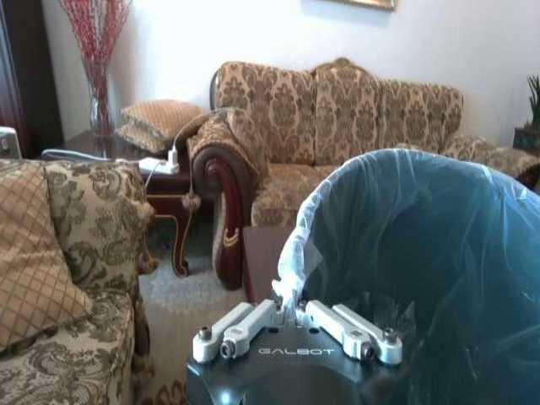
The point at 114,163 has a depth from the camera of 1.00 m.
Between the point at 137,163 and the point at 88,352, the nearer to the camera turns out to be the point at 88,352.
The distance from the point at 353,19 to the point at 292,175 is 1.22 m.
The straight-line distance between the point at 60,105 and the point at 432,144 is 2.91 m.
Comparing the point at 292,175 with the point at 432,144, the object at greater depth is the point at 432,144.
